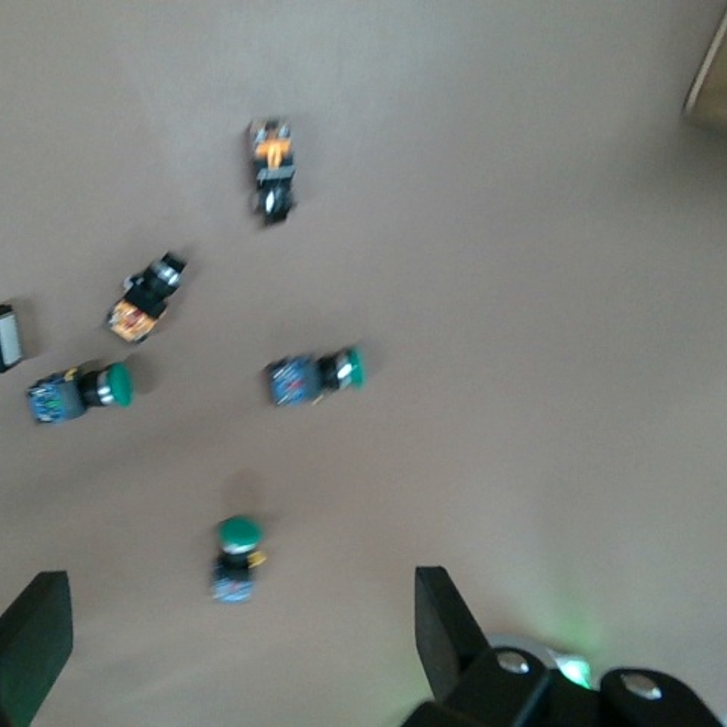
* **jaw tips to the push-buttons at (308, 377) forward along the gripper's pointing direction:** 33.9 centimetres.
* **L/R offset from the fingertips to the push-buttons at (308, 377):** 3.6 centimetres right.
